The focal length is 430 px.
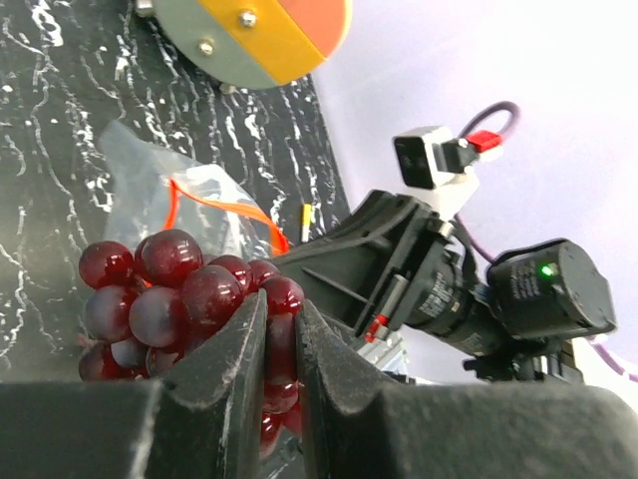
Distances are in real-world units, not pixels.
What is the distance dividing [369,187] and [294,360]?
2.623 ft

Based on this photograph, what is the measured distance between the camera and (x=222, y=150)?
2.055ft

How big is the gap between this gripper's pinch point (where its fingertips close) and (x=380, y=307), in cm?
14.7

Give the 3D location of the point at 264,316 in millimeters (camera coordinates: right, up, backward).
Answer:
(-16, -23, -128)

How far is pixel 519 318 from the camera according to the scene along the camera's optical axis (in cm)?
29.8

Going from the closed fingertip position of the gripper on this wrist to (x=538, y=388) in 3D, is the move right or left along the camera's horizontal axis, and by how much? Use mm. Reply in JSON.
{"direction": "right", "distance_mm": 31}

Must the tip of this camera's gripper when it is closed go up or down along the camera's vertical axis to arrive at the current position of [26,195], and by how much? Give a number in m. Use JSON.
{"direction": "up", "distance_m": 0.063}

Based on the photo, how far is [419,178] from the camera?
0.322 metres

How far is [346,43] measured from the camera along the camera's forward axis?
0.886m

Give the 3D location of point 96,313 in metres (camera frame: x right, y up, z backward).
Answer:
(-0.082, -0.027, -0.152)

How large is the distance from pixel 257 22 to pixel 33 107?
274 millimetres

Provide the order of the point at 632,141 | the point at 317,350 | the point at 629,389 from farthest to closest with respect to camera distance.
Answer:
the point at 632,141 > the point at 629,389 > the point at 317,350

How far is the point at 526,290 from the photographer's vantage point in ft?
0.956

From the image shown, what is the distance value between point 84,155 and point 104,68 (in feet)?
0.390

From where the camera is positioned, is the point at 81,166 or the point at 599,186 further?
the point at 599,186

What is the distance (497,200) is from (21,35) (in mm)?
736

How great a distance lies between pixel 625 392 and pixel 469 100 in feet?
1.768

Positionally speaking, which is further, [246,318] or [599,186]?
[599,186]

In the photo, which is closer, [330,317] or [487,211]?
[330,317]

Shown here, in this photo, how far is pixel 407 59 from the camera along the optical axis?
0.829 m

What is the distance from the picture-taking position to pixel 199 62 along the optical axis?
1.906 ft

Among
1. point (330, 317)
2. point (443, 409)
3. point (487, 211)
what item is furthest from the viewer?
point (487, 211)

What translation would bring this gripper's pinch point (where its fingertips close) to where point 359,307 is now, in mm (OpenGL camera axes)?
(40, -25, -139)

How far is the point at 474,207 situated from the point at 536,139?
0.150 m

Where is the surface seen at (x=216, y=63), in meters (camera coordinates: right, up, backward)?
(-0.140, 0.241, -0.582)

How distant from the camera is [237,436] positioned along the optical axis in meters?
0.075

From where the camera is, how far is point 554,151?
730 mm
